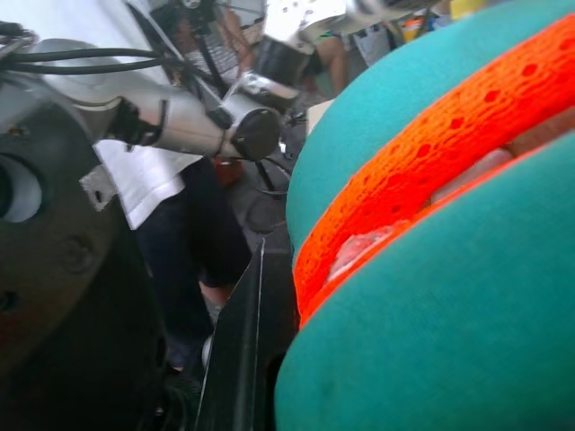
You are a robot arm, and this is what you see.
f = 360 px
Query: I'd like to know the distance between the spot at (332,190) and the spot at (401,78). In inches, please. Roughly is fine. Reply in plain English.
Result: Straight-line distance, the spot at (332,190) to the spot at (401,78): 1 in.
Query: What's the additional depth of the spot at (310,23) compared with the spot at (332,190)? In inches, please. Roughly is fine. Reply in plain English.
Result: The spot at (310,23) is farther from the camera than the spot at (332,190) by 11 in.
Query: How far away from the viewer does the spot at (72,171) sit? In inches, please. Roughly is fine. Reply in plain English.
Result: Looking through the camera, the spot at (72,171) is about 8 in away.
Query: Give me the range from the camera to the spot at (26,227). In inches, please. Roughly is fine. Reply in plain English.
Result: From where the picture was taken, the spot at (26,227) is about 7 in away.
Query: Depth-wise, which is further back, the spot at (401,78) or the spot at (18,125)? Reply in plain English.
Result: Comparing how far the spot at (401,78) and the spot at (18,125) are from the camera, the farther is the spot at (18,125).
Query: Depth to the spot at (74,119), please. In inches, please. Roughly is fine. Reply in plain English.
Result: From where the picture was taken, the spot at (74,119) is about 9 in away.
